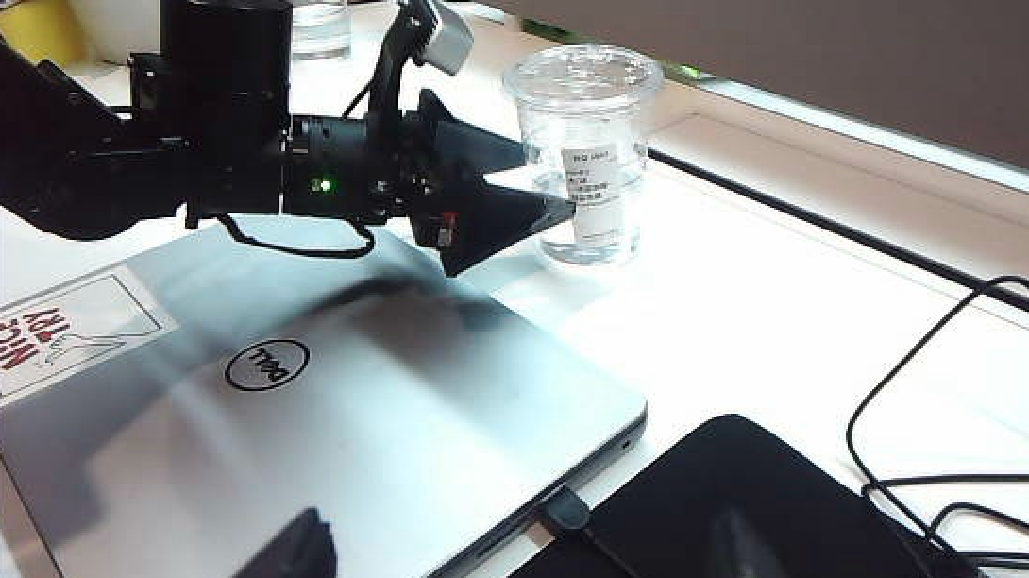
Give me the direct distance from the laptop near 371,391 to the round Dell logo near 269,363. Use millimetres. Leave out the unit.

62

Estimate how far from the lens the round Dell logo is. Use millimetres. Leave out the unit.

434

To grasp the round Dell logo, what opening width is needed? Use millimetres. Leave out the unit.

39

